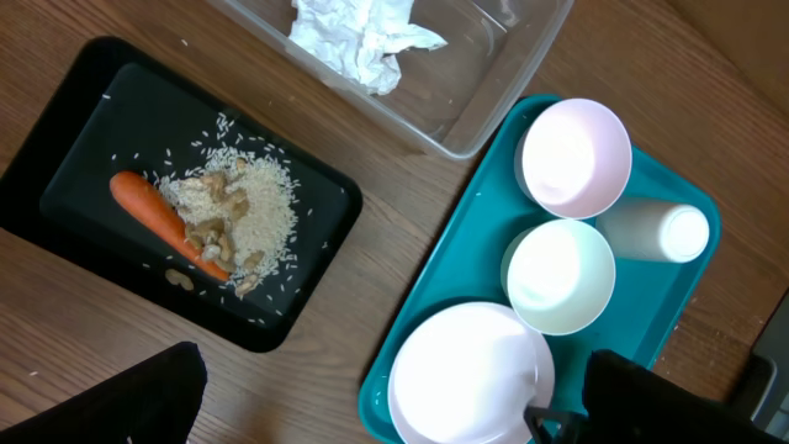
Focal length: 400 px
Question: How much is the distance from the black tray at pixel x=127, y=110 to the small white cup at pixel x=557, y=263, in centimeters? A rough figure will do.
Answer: I get 46 cm.

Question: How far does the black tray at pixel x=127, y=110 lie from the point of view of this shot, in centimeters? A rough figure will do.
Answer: About 37 cm from the camera.

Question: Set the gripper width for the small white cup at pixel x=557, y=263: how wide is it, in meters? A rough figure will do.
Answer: Looks like 0.11 m.

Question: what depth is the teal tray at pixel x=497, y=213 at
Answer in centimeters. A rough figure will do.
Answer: That's 44 cm.

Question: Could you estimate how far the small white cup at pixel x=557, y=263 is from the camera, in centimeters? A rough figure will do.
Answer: 44 cm from the camera.

